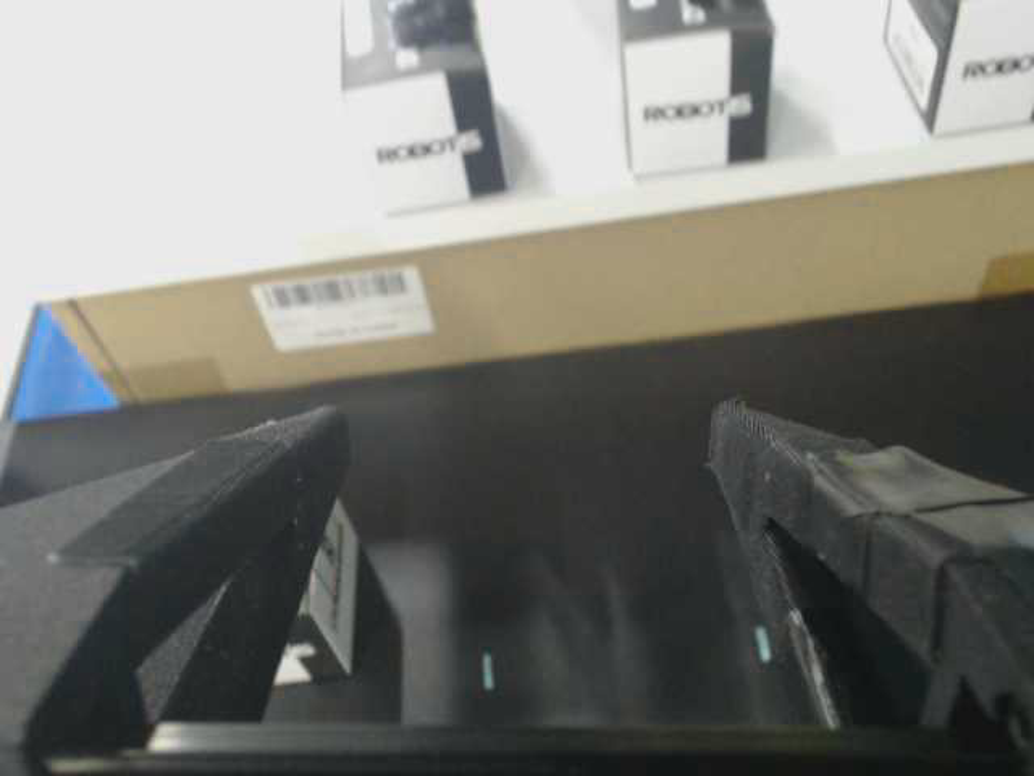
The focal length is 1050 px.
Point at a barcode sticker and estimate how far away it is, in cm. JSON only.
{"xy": [372, 306], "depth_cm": 43.3}
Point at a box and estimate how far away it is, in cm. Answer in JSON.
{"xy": [695, 57], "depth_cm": 33.1}
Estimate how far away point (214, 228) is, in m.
0.392
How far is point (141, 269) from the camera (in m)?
0.390
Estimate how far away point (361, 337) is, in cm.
44.8
